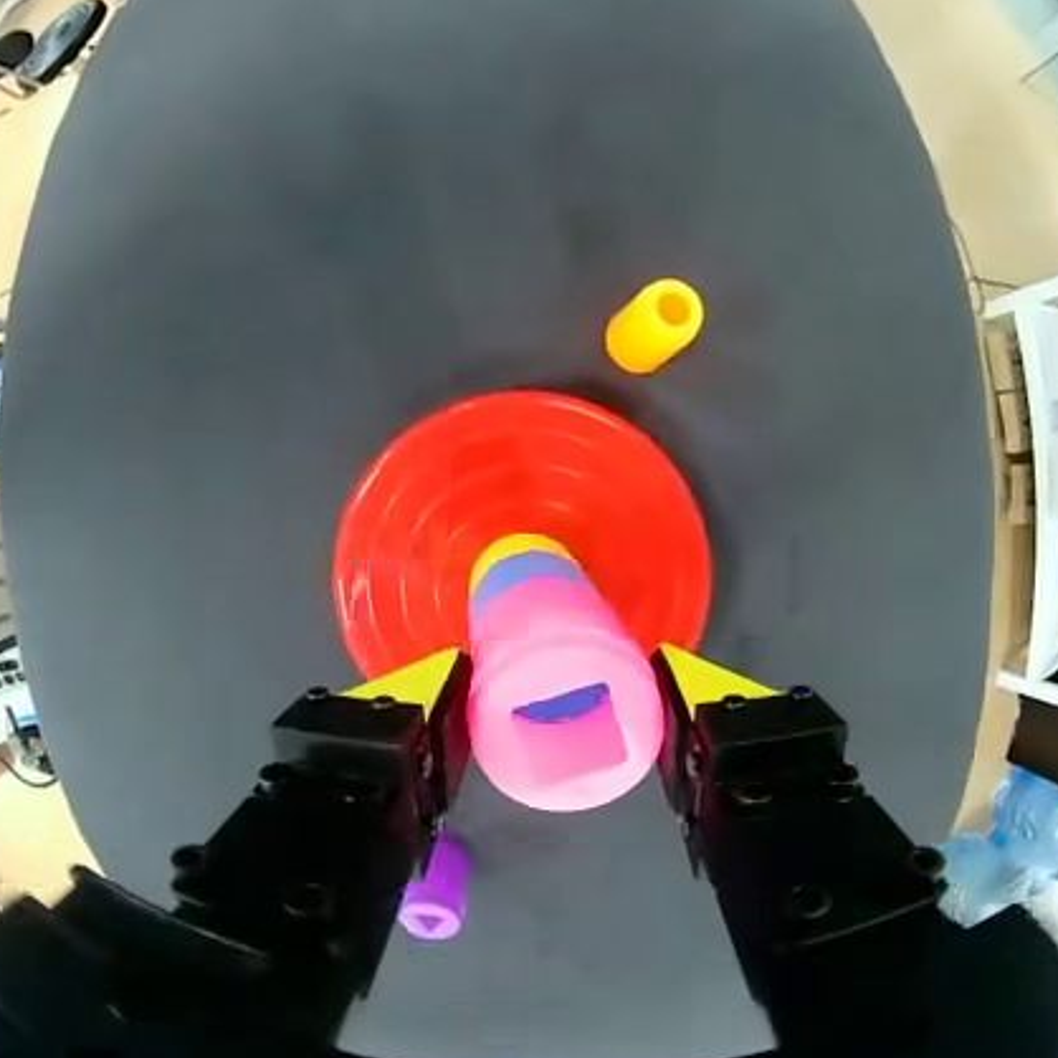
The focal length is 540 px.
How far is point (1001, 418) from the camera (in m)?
1.166
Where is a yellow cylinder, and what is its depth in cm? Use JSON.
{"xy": [651, 327], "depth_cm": 20.7}
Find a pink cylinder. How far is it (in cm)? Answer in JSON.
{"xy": [550, 742], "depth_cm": 8.5}
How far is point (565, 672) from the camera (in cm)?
8.7
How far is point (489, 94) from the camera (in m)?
0.249
